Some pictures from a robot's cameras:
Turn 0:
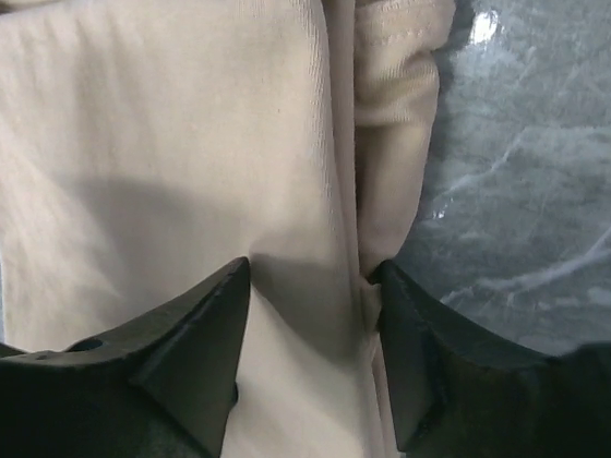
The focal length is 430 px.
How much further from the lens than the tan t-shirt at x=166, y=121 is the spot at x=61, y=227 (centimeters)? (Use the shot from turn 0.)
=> 7.0 cm
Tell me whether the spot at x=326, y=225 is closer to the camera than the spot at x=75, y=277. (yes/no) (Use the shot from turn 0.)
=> yes
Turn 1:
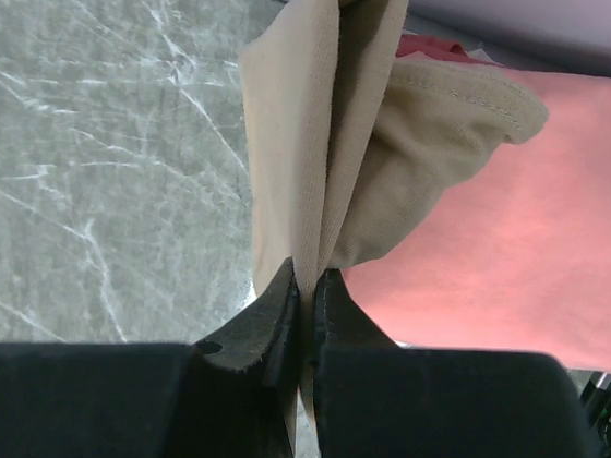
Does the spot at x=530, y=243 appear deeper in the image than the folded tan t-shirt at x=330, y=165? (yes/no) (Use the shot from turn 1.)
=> yes
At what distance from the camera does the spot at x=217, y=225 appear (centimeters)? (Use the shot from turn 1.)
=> 40.7 cm
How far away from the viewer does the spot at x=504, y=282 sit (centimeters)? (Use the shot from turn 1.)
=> 30.7 cm
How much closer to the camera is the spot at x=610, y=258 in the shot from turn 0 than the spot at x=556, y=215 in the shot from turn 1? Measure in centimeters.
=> 18.4 cm
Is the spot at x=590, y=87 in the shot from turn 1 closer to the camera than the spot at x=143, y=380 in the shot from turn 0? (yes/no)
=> no
